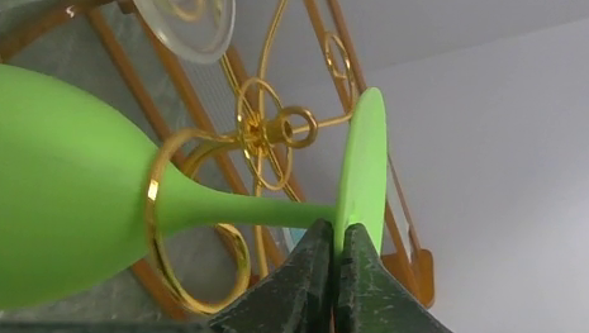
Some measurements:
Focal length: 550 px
Q: Can you estimate how far the spot at (95, 13) is from the spot at (485, 318), in centimetres?
A: 64.1
Q: Find the distance between the spot at (473, 291) and the camera. (Unit: centimetres)
A: 76.8
Q: whats closer to the camera the spot at (380, 84) or the spot at (485, 318)
A: spot at (485, 318)
